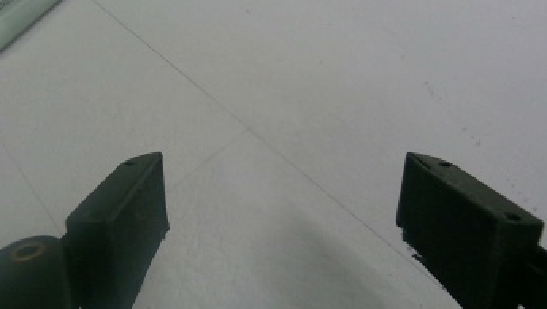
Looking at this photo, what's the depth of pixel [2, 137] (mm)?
about 162 millimeters
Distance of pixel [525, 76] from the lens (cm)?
about 19.4 centimeters
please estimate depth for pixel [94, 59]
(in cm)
about 19.3 centimeters
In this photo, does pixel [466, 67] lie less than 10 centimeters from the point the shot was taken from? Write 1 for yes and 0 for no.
0
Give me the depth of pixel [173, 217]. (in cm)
about 14.3 centimeters
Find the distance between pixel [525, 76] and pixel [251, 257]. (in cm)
about 17.7 centimeters
